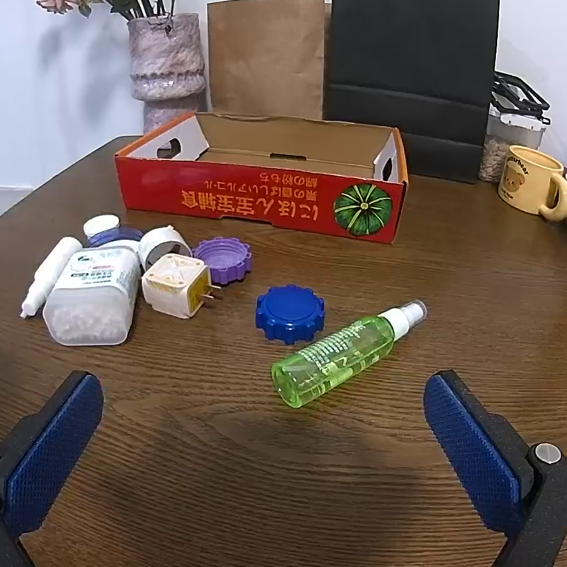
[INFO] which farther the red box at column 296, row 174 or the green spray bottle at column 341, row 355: the red box
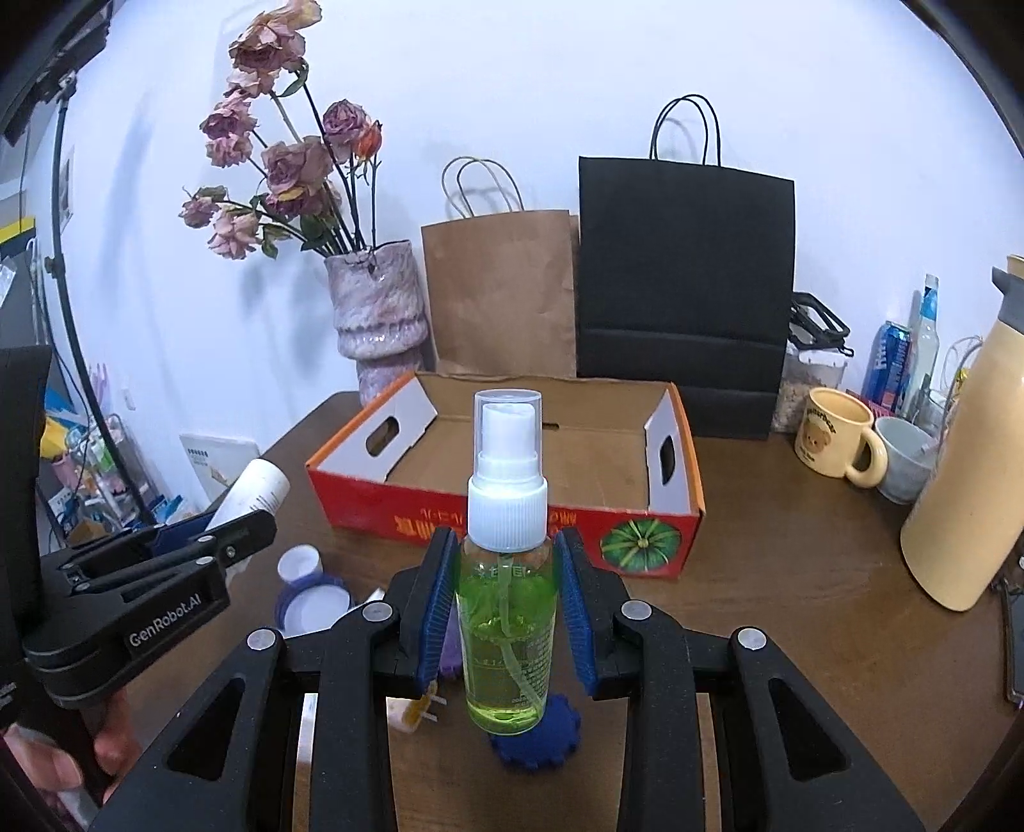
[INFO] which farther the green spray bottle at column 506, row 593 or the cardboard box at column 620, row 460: the cardboard box
